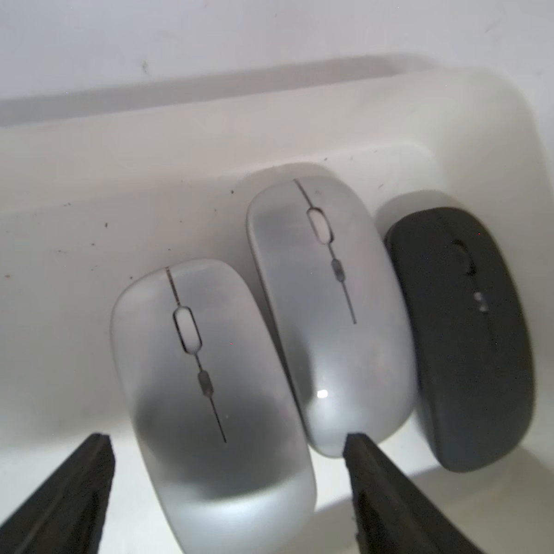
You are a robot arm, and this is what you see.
### What distance along the pointing axis separates the jaws from the silver mouse seen at <205, 385>?
0.016 metres

### Determine the vertical component, in the gripper camera image, of the silver mouse seen at <205, 385>'s offset from the gripper's pointing line.
Up: 0.007 metres

### How far left/right must the TCP travel to sit in line with the silver mouse seen at <205, 385>?
Left: 0.009 metres

